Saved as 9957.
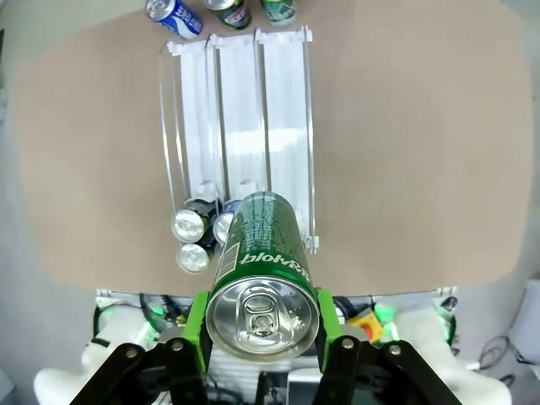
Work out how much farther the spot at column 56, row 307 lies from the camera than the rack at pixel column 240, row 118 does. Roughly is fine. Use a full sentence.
The distance from the camera to the spot at column 56, row 307 exceeds that to the rack at pixel column 240, row 118 by 151 cm.
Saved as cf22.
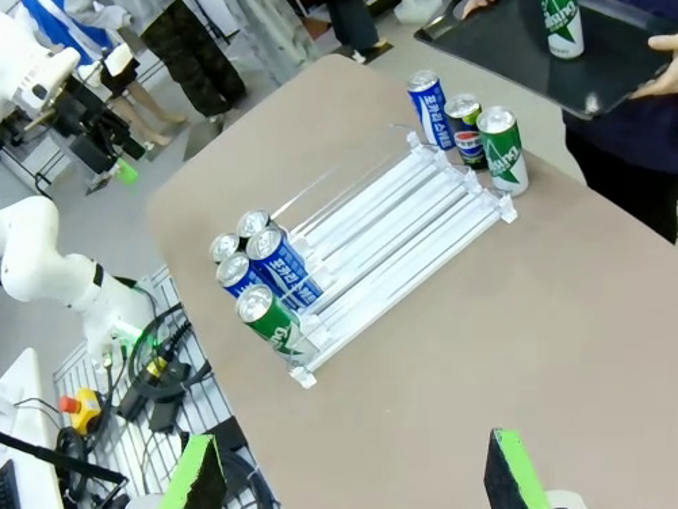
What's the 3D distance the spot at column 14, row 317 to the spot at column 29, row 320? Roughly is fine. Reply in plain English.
Straight-line distance, the spot at column 14, row 317 to the spot at column 29, row 320: 32 cm.
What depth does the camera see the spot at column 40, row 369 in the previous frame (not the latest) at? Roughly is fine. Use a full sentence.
The camera is separated from the spot at column 40, row 369 in the previous frame (not the latest) by 238 cm.
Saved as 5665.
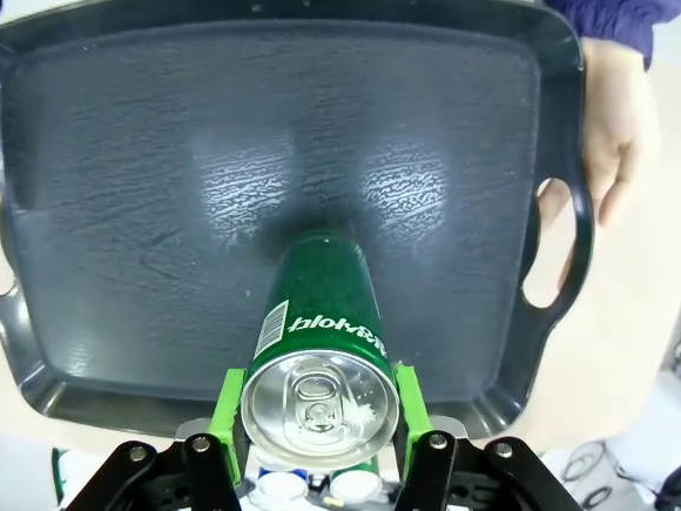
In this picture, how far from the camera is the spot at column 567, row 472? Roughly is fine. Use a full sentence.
The distance between the lens and the spot at column 567, row 472 is 191 cm.
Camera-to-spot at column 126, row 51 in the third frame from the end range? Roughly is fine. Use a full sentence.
The picture puts the spot at column 126, row 51 in the third frame from the end at a depth of 49 cm.
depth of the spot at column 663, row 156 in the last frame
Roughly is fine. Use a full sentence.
Relative to the camera, the spot at column 663, row 156 in the last frame sits at a depth of 43 cm.
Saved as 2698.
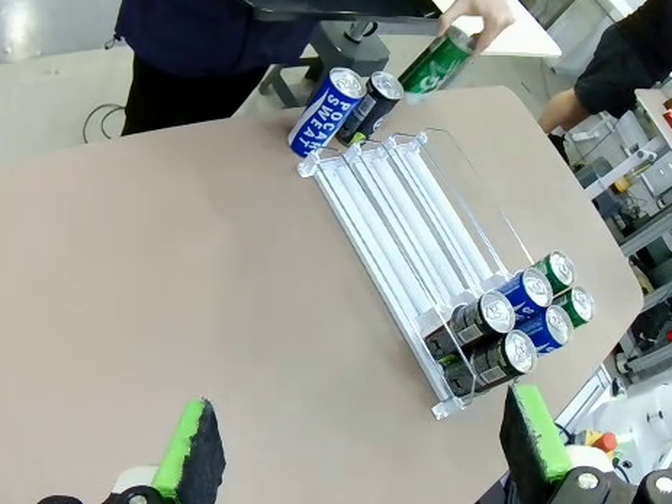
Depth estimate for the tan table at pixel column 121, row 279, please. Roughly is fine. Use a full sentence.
The picture puts the tan table at pixel column 121, row 279 at a depth of 52 cm.
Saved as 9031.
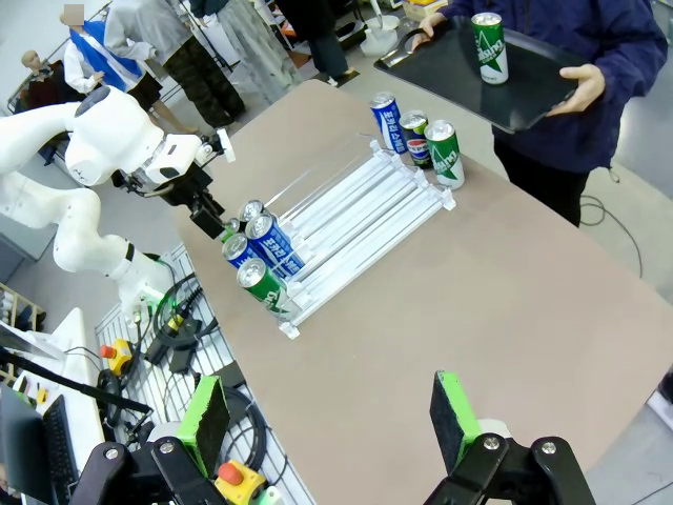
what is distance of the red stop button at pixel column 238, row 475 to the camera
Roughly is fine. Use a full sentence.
In camera coordinates, the red stop button at pixel column 238, row 475 has a depth of 61 cm.
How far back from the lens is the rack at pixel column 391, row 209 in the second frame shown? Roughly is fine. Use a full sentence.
The distance between the camera and the rack at pixel column 391, row 209 in the second frame shown comes out to 76 cm.
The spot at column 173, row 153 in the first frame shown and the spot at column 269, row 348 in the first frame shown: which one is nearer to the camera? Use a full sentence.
Checking the spot at column 173, row 153 in the first frame shown against the spot at column 269, row 348 in the first frame shown, the one with less depth is the spot at column 269, row 348 in the first frame shown.
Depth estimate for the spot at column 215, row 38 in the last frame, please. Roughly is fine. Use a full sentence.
The depth of the spot at column 215, row 38 in the last frame is 348 cm.
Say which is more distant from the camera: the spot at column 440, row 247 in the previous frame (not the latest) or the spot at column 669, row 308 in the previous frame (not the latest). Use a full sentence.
Looking at the spot at column 440, row 247 in the previous frame (not the latest) and the spot at column 669, row 308 in the previous frame (not the latest), the one further back is the spot at column 669, row 308 in the previous frame (not the latest).
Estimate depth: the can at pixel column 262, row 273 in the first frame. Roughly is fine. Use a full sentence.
Seen from the camera, the can at pixel column 262, row 273 in the first frame lies at a depth of 12 cm.
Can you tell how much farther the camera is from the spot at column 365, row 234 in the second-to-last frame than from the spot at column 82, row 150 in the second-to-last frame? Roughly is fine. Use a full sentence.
Measured from the camera, the spot at column 365, row 234 in the second-to-last frame sits behind the spot at column 82, row 150 in the second-to-last frame by 14 cm.
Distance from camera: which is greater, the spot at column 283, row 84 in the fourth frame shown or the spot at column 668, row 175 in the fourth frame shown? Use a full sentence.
Seen from the camera, of the spot at column 283, row 84 in the fourth frame shown and the spot at column 668, row 175 in the fourth frame shown the further one is the spot at column 668, row 175 in the fourth frame shown.
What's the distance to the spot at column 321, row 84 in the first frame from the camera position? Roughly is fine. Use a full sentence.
The distance between the camera and the spot at column 321, row 84 in the first frame comes out to 48 cm.
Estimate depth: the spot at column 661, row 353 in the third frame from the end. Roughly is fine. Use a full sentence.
The camera depth at the spot at column 661, row 353 in the third frame from the end is 54 cm.
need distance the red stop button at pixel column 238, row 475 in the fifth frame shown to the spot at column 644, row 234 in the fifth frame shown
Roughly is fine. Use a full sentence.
Measured point to point, the red stop button at pixel column 238, row 475 in the fifth frame shown and the spot at column 644, row 234 in the fifth frame shown are 176 cm apart.
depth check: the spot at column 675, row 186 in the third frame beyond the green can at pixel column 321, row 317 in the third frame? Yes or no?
yes
